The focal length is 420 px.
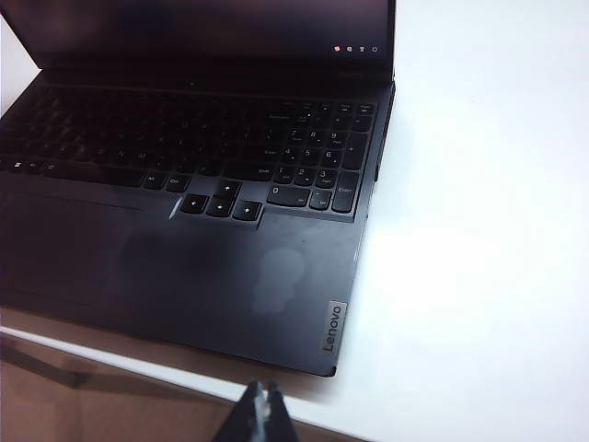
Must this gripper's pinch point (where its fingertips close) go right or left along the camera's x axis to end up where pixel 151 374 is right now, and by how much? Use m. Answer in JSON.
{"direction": "left", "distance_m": 0.081}

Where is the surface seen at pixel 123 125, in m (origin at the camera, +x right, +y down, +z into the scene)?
(-0.152, -0.081, 0.363)

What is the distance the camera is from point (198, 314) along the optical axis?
25.4cm

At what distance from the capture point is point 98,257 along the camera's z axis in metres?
0.29

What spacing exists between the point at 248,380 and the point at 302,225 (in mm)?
101

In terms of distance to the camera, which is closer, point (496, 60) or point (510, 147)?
point (510, 147)

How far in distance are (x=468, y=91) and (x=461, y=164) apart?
0.08 m

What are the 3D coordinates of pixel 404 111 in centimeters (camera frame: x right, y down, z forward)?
(8.7, -9.0, 34.9)

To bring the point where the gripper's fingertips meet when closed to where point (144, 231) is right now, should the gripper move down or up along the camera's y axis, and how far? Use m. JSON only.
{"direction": "up", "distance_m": 0.029}

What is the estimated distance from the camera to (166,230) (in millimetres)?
293

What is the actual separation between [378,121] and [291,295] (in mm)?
152

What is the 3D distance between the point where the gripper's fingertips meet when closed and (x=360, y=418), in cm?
15.4

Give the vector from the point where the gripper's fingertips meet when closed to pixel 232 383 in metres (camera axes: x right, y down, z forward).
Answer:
(-0.030, 0.059, 0.150)

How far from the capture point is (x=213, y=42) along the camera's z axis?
0.35 m

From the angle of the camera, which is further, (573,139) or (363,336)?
(573,139)

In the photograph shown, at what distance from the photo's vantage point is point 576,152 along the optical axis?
0.982 feet

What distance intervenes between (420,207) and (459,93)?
4.80 inches

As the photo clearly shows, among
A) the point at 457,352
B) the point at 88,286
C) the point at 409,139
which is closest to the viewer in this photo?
the point at 457,352

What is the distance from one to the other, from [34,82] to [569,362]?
1.658 feet

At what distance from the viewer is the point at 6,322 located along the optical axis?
11.40 inches

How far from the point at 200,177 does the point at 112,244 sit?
77 millimetres

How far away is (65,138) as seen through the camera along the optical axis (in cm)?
36.7

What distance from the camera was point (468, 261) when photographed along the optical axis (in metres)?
0.27

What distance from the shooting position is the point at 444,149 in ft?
1.05

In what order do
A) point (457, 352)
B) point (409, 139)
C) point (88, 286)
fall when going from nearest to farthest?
point (457, 352)
point (88, 286)
point (409, 139)

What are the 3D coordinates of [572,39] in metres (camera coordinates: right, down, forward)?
(0.239, -0.158, 0.366)

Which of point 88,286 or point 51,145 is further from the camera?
point 51,145
